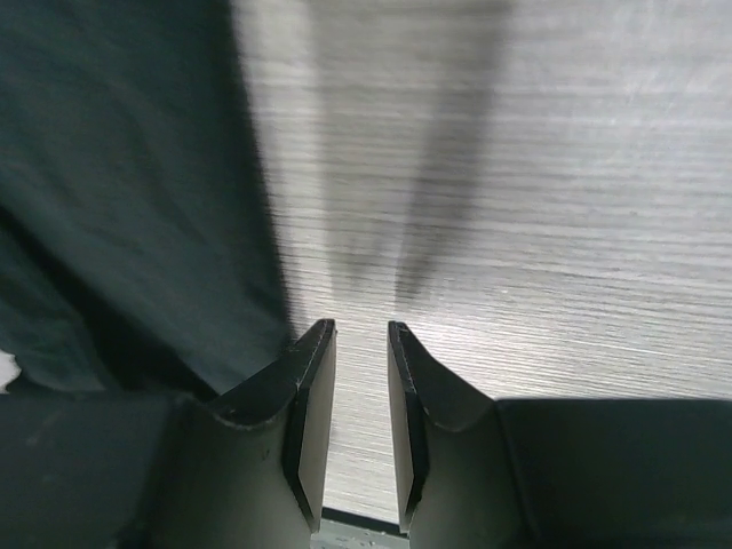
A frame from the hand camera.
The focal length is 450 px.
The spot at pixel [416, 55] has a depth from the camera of 9.4 cm.
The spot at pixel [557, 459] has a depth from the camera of 3.2 cm.
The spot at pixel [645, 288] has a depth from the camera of 12.5 cm.
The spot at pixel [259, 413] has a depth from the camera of 7.0 cm.
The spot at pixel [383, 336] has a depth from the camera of 17.0 cm.
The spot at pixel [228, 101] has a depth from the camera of 11.1 cm.
